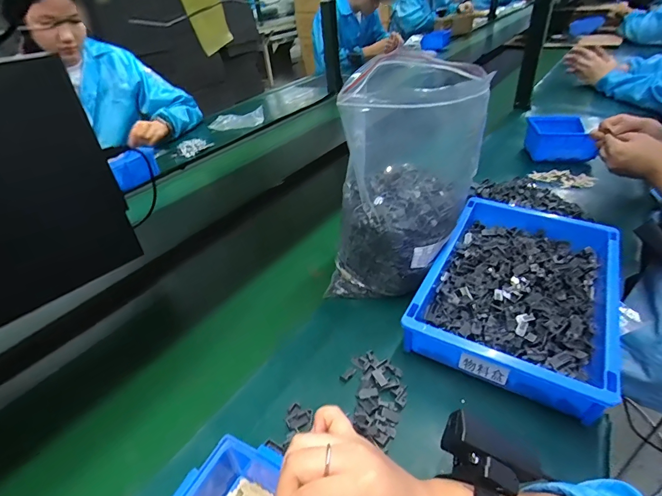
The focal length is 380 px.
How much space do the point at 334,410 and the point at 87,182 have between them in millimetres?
557

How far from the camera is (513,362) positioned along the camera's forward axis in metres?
0.38

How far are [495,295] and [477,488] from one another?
0.26 meters

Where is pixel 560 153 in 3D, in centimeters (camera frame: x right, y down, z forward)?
(50.6, -20.9, 83.2)

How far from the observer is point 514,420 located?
403 millimetres

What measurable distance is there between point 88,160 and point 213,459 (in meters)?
0.52

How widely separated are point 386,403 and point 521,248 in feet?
1.00

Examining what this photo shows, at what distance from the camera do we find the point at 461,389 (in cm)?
42.4

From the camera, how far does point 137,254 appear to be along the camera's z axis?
2.133 feet

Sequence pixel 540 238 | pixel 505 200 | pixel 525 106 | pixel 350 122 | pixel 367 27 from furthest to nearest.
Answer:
pixel 367 27
pixel 525 106
pixel 505 200
pixel 540 238
pixel 350 122

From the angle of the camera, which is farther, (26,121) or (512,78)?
(512,78)

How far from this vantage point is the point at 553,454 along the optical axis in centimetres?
38.2

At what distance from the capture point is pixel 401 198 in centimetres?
49.7

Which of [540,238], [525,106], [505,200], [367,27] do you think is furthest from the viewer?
[367,27]

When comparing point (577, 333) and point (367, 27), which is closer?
point (577, 333)

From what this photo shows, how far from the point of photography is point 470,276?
52.3 cm

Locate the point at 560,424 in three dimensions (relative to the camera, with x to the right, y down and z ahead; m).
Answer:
(0.238, 0.184, 0.391)

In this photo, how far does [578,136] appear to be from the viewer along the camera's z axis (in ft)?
2.64

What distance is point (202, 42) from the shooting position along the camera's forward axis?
3.204ft

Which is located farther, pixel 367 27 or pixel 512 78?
pixel 367 27

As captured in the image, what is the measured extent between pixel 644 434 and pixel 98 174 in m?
1.49

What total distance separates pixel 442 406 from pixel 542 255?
265mm

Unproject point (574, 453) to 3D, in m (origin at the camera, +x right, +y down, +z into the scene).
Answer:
(0.246, 0.207, 0.379)
